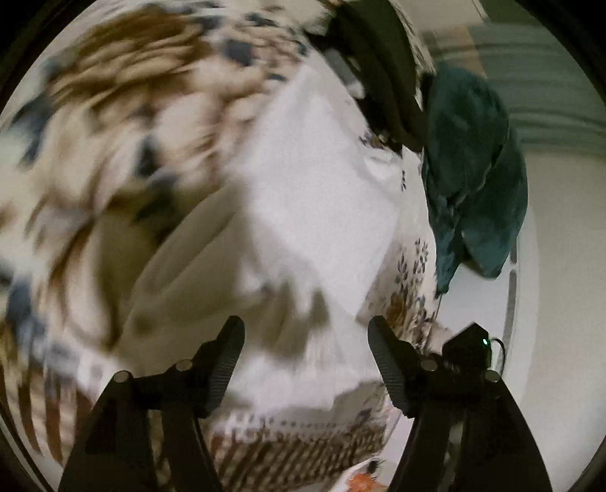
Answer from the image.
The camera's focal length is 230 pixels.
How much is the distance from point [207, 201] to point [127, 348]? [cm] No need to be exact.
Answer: 12
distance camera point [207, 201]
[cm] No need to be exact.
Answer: 15
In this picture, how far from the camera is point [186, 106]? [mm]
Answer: 141
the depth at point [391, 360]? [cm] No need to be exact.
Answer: 8
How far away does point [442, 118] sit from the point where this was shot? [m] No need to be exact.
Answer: 0.51
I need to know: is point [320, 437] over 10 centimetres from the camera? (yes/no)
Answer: yes
